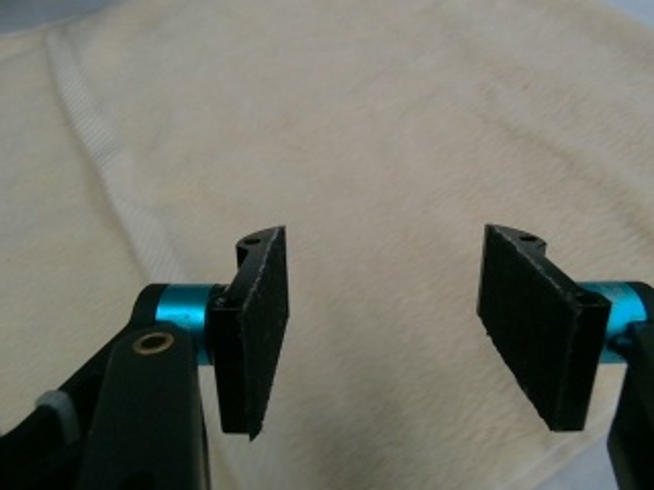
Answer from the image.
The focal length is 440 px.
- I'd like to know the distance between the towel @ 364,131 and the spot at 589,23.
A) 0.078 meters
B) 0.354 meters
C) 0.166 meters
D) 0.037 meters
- C)
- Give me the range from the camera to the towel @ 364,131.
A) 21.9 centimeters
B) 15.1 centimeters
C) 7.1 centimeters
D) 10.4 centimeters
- A)
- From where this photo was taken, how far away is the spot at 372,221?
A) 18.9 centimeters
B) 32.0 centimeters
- A)
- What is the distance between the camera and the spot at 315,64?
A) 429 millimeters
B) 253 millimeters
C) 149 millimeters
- B)
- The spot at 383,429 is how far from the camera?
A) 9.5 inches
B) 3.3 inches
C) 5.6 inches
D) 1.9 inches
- C)
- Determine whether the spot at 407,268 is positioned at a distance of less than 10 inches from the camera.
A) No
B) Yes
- B)
